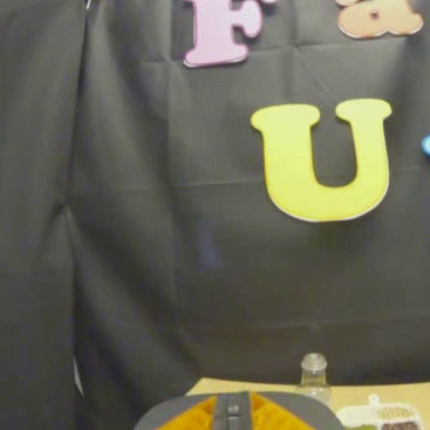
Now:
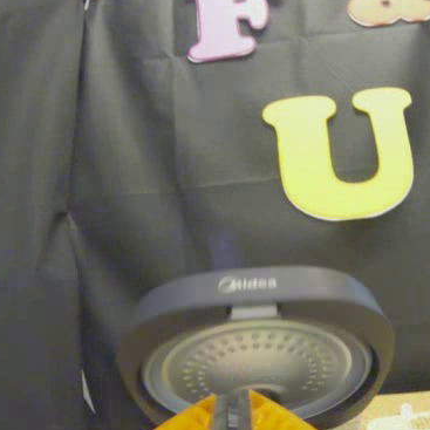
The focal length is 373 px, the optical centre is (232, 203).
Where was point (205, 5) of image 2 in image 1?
[202, 11]
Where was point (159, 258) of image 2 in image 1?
[151, 251]
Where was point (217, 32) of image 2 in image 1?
[212, 38]
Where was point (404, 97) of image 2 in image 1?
[385, 108]
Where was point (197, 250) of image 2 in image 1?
[186, 245]
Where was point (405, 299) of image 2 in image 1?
[377, 296]
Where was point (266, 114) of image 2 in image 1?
[254, 119]
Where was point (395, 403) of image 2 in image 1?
[363, 394]
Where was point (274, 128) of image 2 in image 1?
[261, 133]
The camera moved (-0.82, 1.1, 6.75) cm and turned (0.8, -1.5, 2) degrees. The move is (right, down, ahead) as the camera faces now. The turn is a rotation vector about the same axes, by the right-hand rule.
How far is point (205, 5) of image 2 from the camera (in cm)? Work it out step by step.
In image 1: (202, 11)
Lens distortion: too large to triangulate
Estimated depth ≈ 101.7 cm
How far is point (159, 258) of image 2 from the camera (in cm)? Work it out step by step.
In image 1: (151, 251)
Lens distortion: too large to triangulate
Estimated depth ≈ 88.4 cm
